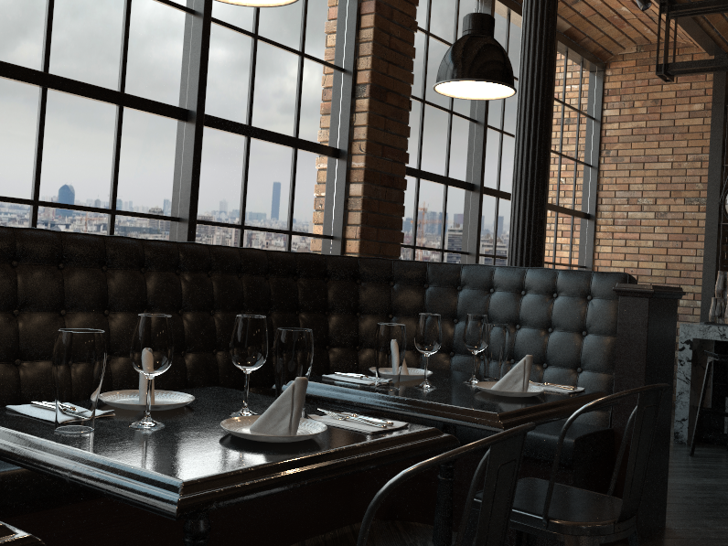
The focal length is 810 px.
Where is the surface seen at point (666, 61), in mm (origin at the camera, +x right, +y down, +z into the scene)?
(2507, -1753, 6573)

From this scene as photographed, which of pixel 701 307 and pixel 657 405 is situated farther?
pixel 701 307

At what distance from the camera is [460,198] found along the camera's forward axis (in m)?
6.40

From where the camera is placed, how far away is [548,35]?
455 centimetres

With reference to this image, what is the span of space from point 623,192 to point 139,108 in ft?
18.8

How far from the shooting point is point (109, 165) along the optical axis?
3874 mm

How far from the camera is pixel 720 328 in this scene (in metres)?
5.82

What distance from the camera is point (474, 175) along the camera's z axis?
21.4ft

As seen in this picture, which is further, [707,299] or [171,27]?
[707,299]

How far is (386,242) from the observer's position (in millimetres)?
5330

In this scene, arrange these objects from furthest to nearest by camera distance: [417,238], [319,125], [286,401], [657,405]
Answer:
1. [417,238]
2. [319,125]
3. [657,405]
4. [286,401]

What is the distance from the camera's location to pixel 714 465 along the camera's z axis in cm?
529

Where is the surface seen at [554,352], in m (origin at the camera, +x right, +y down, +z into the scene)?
(0.92, 0.38, 3.86)

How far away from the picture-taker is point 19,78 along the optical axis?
11.4 ft

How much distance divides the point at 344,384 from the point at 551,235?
5.50 metres

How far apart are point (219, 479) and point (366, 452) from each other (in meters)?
0.41

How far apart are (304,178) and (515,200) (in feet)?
4.23

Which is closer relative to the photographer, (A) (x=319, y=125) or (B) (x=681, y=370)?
(A) (x=319, y=125)

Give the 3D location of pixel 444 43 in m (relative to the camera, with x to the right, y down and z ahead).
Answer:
(0.61, -1.74, 6.09)

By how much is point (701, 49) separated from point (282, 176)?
16.9ft

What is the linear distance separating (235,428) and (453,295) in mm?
2546

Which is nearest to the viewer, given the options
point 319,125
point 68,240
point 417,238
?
point 68,240

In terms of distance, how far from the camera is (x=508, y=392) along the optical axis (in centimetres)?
257
